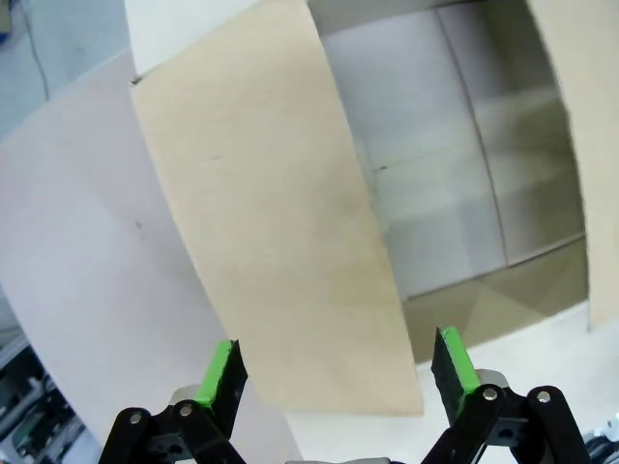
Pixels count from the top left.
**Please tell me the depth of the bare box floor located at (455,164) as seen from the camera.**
27.9 cm

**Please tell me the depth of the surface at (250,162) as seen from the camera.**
17.7 cm

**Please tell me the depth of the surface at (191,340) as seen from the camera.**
36.3 cm

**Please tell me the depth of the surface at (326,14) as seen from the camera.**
24.3 cm

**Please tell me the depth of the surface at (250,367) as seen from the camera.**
23.6 cm

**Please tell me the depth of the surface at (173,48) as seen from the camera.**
17.7 cm

